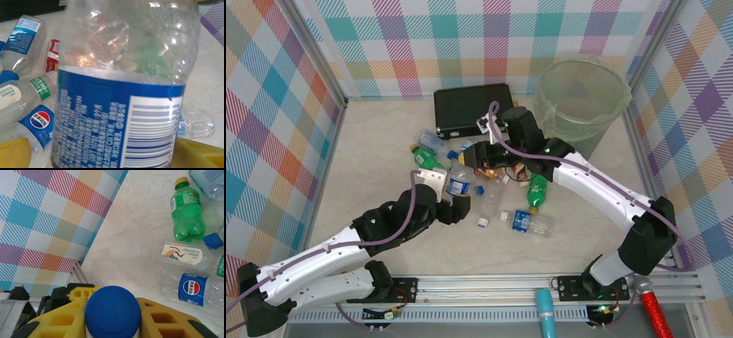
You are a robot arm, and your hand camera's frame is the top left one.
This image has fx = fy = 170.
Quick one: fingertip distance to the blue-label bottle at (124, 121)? 1.5 inches
